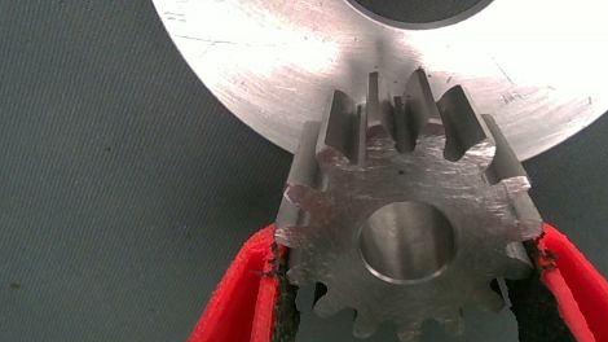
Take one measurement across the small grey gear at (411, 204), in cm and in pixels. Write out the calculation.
Real span ≈ 4.1 cm
Edges: (289, 279), (508, 145)
Span in the image = √((508 - 289)² + (279 - 145)²) = 257 px
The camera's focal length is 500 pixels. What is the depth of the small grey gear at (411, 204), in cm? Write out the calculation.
Depth = focal length × real span / span in the image = 500 × 4.1 / 257 = 8.0 cm
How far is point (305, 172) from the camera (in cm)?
7.8
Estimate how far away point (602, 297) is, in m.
0.069
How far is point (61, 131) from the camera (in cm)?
14.3
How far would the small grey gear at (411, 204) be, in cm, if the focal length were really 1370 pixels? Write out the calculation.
Depth = focal length × real span / span in the image = 1370 × 4.1 / 257 = 21.9 cm
